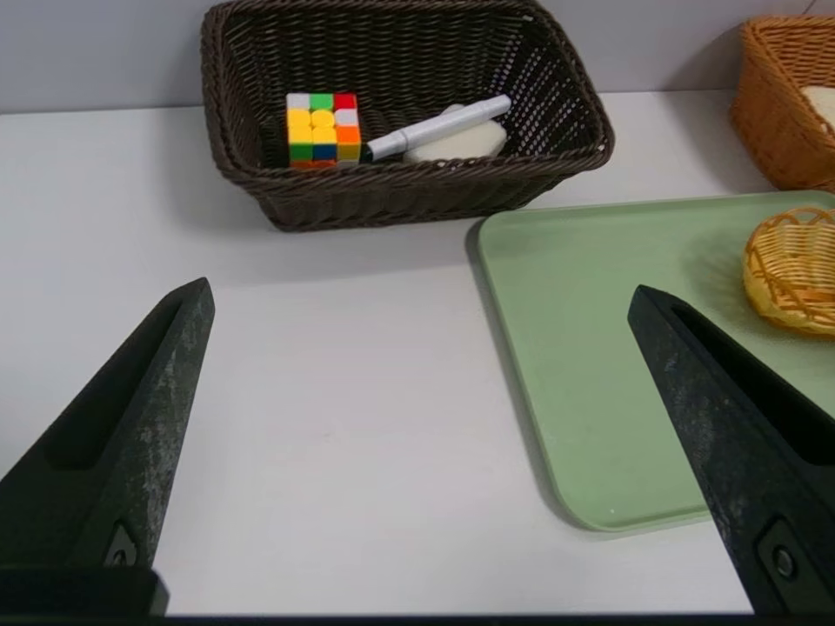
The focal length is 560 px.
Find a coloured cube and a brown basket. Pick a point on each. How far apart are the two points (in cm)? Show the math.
Coloured cube: pixel (321, 114), depth ≈ 43.8 cm
Brown basket: pixel (425, 55), depth ≈ 50.6 cm
Difference in the image plane ≈ 11.8 cm
Depth difference = 50.6 − 43.8 = 6.8 cm
Total distance = √(difference in the image plane² + depth difference²) = √(11.8² + 6.8²) = 13.6 cm
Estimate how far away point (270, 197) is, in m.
0.396
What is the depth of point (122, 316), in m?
0.420
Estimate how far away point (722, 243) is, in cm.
50.8
